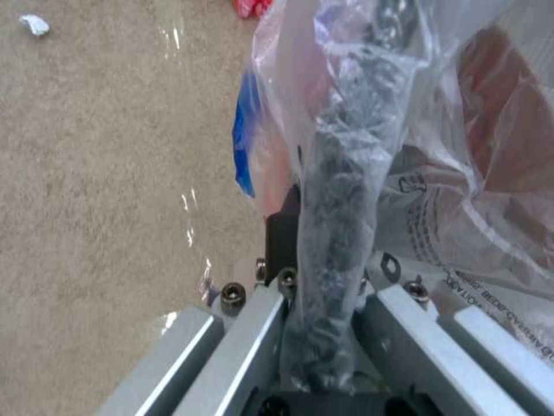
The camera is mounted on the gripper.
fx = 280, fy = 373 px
What's the distance from my viewpoint to the small crumpled white paper at column 34, row 25? Answer in inches.
Answer:
17.2in
From the camera, how far is the surface at column 51, row 240? Answer in inches.
Answer:
15.4in
distance the surface at column 66, row 178 and the small crumpled white paper at column 34, row 25
Answer in inches.
Answer:
7.8in
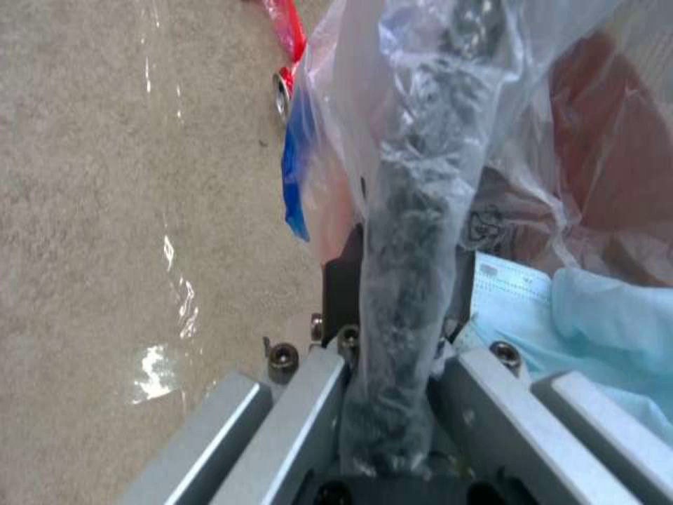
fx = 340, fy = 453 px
What's the distance from my viewpoint to the red wrapper at column 288, row 36? Answer in inches.
Answer:
19.5in
From the camera, how far is the surface at column 43, row 236? Answer in inches.
Answer:
15.1in
distance the red wrapper at column 288, row 36 and the surface at column 392, row 343
Answer in inches.
Answer:
19.3in
